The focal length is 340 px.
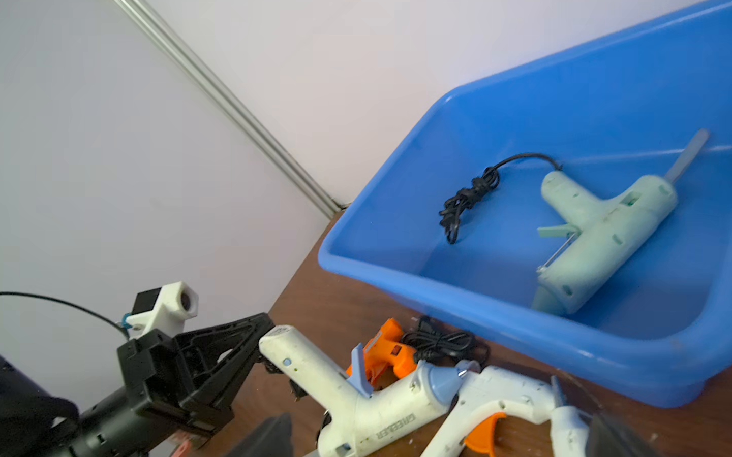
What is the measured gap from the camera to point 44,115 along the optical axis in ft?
2.12

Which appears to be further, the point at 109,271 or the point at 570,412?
the point at 109,271

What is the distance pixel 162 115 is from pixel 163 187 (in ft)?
0.42

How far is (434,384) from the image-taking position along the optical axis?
0.931ft

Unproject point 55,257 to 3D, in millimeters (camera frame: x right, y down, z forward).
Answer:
(-478, 45, 632)

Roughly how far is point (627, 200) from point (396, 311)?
1.005 ft

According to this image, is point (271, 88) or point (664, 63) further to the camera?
point (271, 88)

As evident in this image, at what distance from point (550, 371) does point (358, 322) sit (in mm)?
309

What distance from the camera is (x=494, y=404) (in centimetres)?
26.3

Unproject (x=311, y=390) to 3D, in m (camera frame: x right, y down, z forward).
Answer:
(-0.048, 0.144, 0.333)

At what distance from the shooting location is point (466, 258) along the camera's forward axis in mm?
425

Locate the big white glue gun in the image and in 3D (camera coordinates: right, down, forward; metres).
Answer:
(371, 412), at (0.007, 0.157, 0.310)

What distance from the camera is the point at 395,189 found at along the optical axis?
0.48 m

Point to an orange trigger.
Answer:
(483,435)

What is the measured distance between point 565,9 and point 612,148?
147 millimetres

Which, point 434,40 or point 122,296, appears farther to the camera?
point 122,296

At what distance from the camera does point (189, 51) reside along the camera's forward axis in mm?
751

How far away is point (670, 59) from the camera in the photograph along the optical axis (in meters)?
0.27

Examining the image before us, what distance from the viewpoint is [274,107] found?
74.1cm
